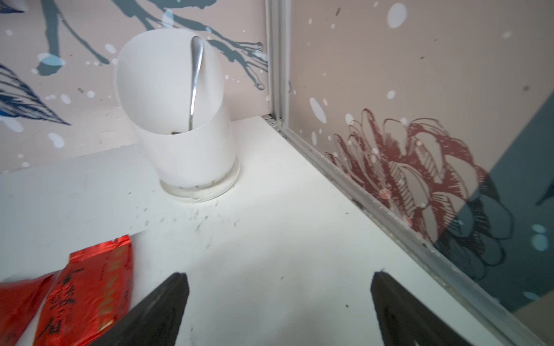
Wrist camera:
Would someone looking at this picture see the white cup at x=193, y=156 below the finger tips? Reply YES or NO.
NO

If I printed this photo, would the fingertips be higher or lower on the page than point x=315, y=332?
higher

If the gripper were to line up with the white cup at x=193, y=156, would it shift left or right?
left

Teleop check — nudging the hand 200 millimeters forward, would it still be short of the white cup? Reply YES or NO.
NO

